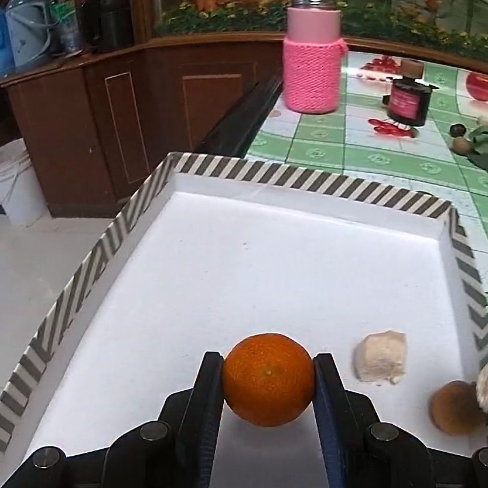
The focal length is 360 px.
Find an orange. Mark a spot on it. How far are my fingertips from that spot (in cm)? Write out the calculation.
Where the fingertips would meet: at (266, 373), depth ≈ 13.1 cm
Orange: at (269, 379), depth ≈ 10.4 cm
Forward = object depth − fingertip depth = 10.4 − 13.1 = -2.7 cm
Right of the fingertips ≈ 0.1 cm
Down from the fingertips ≈ -0.5 cm
Straight-line distance = √(forward² + right² + down²) = √((-2.7)² + 0.1² + (-0.5)²) = 2.7 cm
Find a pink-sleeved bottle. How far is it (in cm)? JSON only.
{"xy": [313, 57], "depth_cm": 38.4}
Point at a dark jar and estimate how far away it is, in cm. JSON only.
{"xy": [408, 101], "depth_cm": 41.5}
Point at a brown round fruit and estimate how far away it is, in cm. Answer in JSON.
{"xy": [457, 408], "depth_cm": 15.1}
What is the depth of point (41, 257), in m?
1.34
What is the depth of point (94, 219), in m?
1.51
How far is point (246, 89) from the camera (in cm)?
119.1
